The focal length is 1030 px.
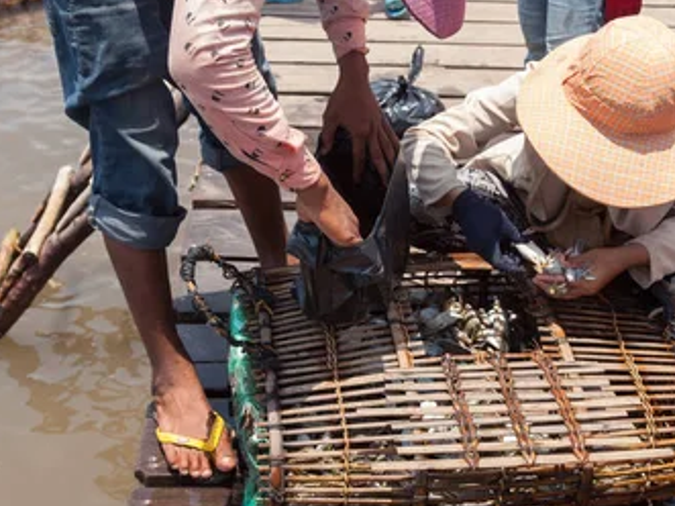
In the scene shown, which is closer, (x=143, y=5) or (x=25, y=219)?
(x=143, y=5)

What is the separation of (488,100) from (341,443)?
855 millimetres

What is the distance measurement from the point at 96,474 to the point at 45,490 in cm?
17

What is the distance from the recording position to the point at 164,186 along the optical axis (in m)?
1.99

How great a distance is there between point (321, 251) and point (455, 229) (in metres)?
0.55

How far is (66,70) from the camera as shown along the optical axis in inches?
76.3

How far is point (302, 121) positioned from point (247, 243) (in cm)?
80

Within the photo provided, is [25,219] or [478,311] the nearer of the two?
[478,311]

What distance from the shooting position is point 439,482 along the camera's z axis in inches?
67.2

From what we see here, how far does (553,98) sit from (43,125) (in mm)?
4050

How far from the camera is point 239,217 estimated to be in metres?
2.85

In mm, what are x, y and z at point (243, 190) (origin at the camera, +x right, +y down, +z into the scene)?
(-217, -145, 2395)

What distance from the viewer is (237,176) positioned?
7.76 ft

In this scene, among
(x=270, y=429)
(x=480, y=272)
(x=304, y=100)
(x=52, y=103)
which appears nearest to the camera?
(x=270, y=429)

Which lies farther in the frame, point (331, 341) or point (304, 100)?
point (304, 100)

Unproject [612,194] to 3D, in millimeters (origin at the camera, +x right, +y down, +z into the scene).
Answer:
(514, -108, 1902)

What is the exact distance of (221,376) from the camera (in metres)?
2.30

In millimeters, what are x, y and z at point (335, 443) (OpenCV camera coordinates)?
(-3, 322, 1763)

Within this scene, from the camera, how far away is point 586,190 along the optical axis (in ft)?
6.27

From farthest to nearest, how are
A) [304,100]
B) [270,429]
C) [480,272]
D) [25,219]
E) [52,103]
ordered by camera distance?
[52,103]
[25,219]
[304,100]
[480,272]
[270,429]

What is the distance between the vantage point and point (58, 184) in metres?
3.59

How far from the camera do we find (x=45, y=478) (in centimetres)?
342

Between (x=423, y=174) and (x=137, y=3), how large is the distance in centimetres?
66
